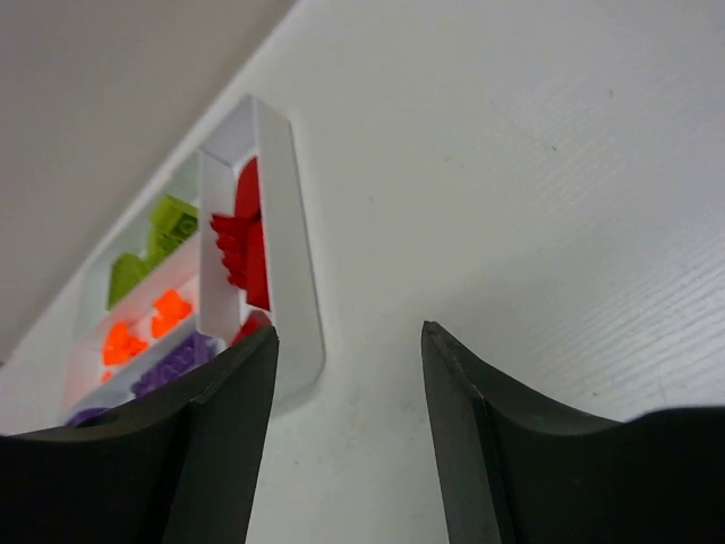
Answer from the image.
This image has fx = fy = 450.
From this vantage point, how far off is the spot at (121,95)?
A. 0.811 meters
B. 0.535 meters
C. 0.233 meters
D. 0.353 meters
B
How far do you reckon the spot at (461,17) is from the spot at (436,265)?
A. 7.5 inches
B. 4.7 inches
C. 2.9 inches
A
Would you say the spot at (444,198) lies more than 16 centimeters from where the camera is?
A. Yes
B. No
A
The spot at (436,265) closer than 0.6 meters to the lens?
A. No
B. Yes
B
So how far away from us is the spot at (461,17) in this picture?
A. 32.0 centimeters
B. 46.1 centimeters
A
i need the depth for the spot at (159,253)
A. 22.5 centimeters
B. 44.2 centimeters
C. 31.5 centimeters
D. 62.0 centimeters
B
